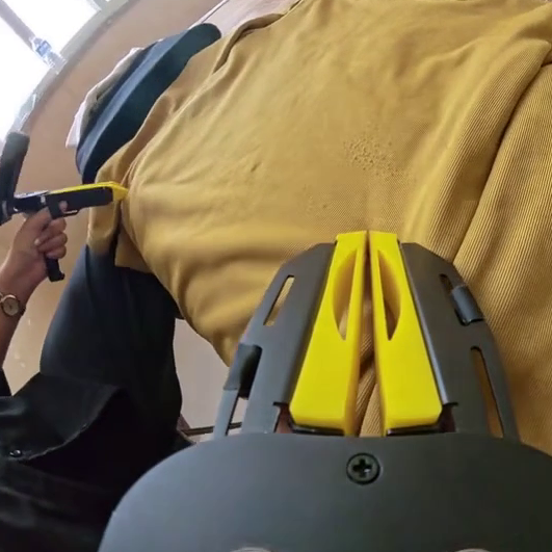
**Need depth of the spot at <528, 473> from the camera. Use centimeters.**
3.4 cm

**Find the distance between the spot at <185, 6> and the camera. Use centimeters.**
121.4 cm

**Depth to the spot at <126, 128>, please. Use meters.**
0.550 m

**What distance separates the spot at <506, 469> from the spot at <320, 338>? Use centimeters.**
5.5 cm

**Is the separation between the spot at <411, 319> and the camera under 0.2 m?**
Yes

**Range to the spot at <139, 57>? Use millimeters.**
641 mm

